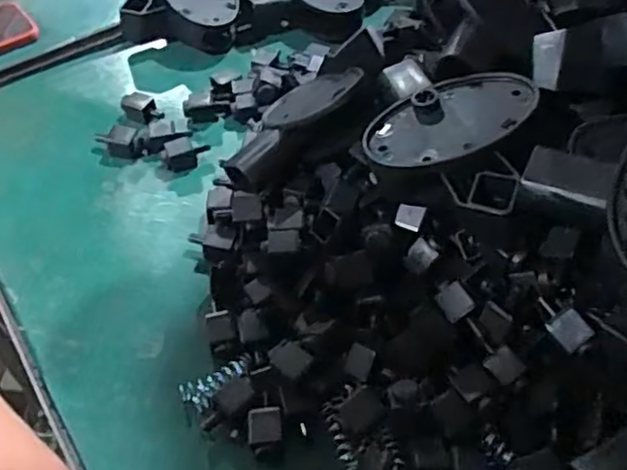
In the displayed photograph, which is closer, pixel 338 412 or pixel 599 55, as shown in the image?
pixel 338 412

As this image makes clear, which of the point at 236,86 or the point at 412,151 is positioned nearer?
the point at 412,151

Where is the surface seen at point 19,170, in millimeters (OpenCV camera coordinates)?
(-227, -50, 509)

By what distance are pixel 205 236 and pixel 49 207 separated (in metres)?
0.129

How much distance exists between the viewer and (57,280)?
0.442m

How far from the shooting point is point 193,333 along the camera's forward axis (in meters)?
0.405

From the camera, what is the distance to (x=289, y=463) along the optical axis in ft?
1.161

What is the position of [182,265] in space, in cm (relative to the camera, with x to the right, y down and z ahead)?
(-8.8, 2.1, 44.4)

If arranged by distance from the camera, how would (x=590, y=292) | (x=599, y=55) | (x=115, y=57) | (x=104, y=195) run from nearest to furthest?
(x=590, y=292)
(x=599, y=55)
(x=104, y=195)
(x=115, y=57)

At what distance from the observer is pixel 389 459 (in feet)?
1.088

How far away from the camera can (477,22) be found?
1.353 ft

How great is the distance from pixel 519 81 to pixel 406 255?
0.390 feet

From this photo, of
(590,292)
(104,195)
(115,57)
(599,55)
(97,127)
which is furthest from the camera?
(115,57)

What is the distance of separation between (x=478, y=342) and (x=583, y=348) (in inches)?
2.08

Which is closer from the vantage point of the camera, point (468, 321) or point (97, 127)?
point (468, 321)

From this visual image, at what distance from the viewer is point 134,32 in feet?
1.935

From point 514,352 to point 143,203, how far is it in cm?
28.0

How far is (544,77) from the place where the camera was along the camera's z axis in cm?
39.5

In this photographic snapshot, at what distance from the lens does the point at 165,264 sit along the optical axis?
17.55 inches

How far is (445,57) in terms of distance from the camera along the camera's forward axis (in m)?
0.393

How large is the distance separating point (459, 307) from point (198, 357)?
0.156 meters

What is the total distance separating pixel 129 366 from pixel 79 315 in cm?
5.5

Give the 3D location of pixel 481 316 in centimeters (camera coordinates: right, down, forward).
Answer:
(9.0, 4.3, 35.3)
